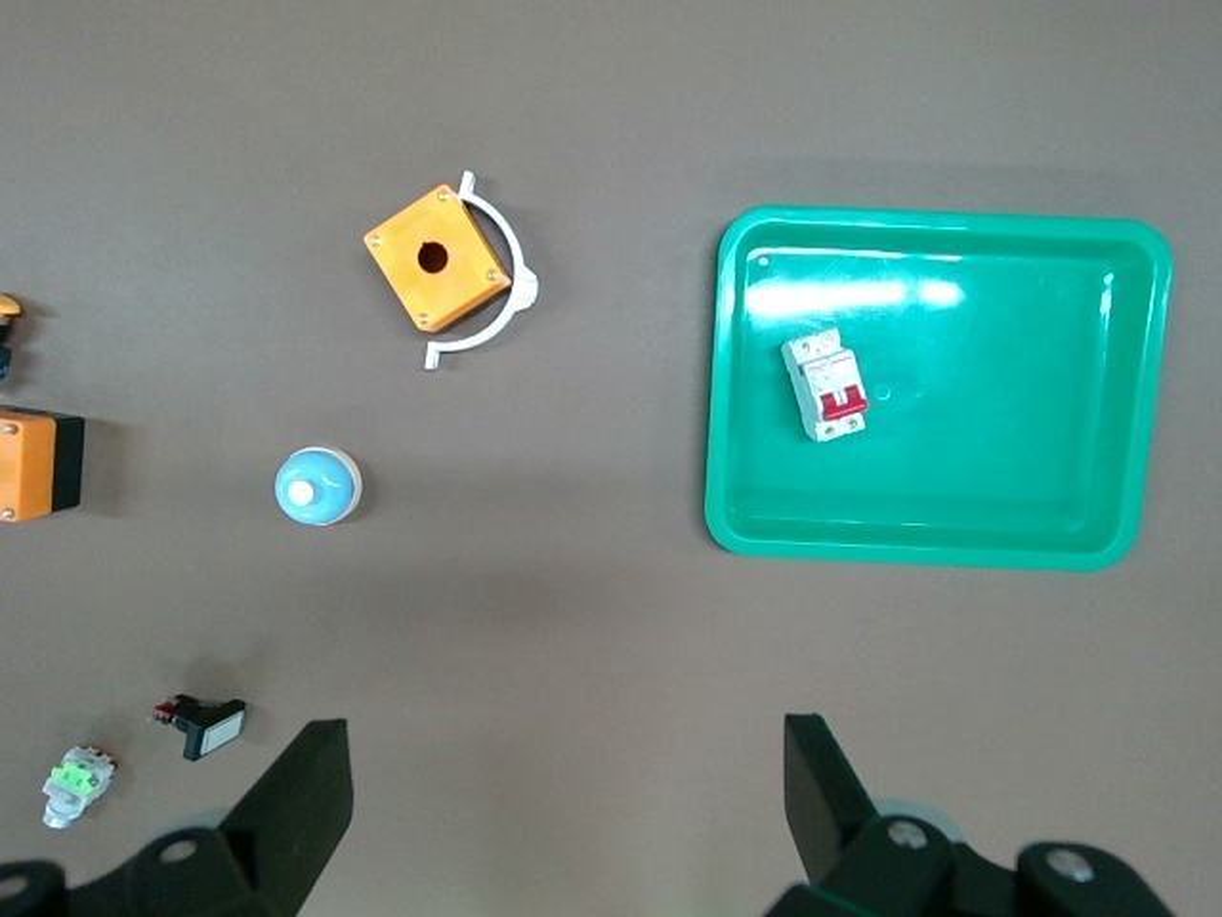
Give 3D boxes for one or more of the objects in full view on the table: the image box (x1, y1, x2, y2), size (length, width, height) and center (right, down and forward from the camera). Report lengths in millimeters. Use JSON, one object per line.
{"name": "blue round button", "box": [275, 447, 363, 525], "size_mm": [57, 56, 40], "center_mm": [-228, 22, 586]}

